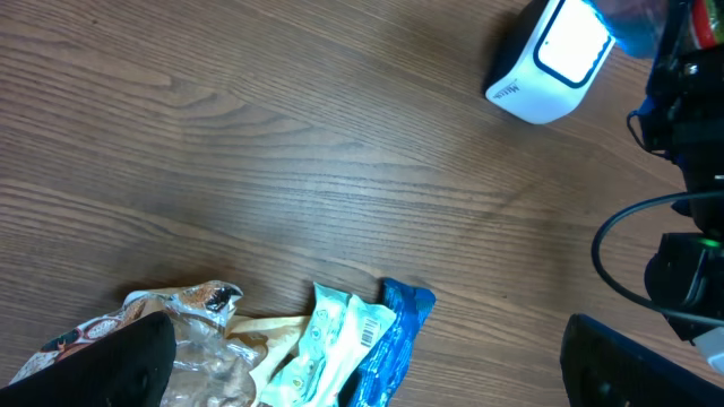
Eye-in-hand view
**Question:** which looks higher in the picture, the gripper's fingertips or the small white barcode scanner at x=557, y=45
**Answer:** The small white barcode scanner at x=557, y=45 is higher in the picture.

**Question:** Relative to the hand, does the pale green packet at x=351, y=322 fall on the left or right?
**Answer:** Left for the pale green packet at x=351, y=322.

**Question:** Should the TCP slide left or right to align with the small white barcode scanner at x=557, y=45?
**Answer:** My answer: right.

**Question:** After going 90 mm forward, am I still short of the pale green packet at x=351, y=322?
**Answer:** yes

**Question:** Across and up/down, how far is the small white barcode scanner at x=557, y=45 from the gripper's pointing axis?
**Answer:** Go 195 mm to the right and 54 mm up.

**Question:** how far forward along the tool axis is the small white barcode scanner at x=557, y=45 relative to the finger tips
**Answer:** 330 mm or so.

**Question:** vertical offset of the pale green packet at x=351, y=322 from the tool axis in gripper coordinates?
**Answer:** The up/down move of the end effector in its own frame that lines it up with the pale green packet at x=351, y=322 is 166 mm down.

